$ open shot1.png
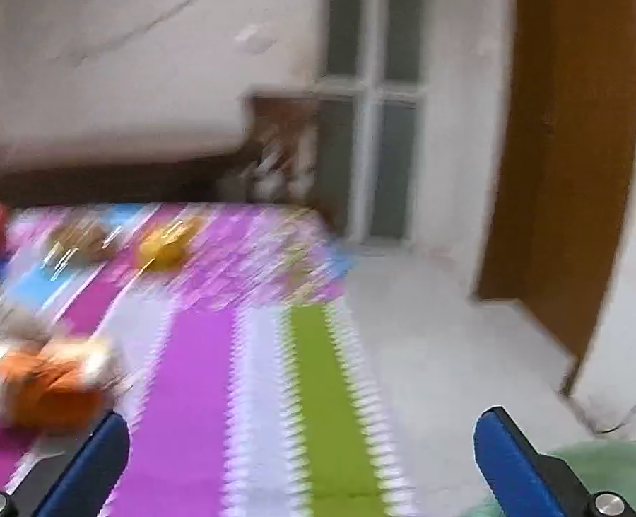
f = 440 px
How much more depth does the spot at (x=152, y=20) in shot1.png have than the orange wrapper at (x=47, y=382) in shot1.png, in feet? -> 6.1 feet
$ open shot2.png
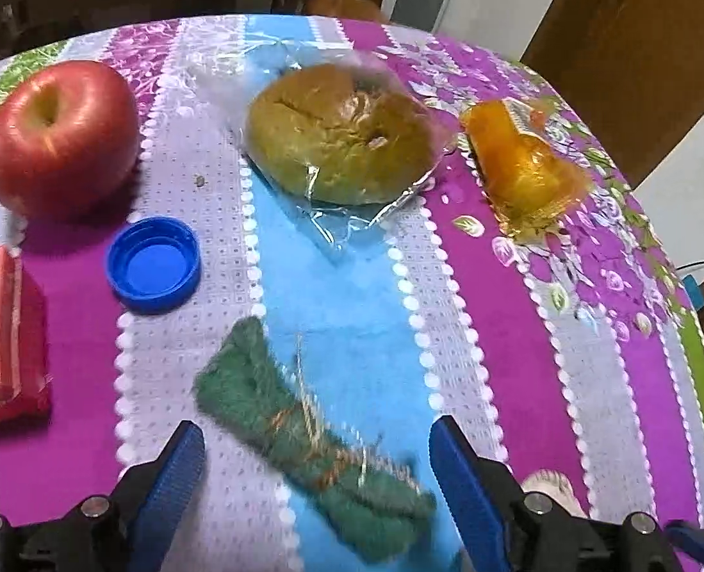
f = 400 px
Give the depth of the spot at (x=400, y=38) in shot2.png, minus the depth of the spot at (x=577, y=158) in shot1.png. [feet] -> -4.5 feet
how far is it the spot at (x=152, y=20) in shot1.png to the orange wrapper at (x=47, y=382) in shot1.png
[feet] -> 8.1 feet
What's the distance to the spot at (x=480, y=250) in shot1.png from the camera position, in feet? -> 7.2 feet
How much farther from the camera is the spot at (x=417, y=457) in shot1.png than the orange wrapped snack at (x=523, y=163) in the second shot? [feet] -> 3.2 feet
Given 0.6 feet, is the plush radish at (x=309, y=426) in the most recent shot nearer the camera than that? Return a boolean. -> True
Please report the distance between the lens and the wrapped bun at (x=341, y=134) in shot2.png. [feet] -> 0.6 feet
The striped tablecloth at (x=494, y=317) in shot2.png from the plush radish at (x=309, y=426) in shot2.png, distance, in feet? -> 0.3 feet
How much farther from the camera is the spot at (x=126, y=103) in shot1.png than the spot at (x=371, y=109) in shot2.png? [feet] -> 6.6 feet
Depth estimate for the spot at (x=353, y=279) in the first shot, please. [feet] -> 7.8 feet
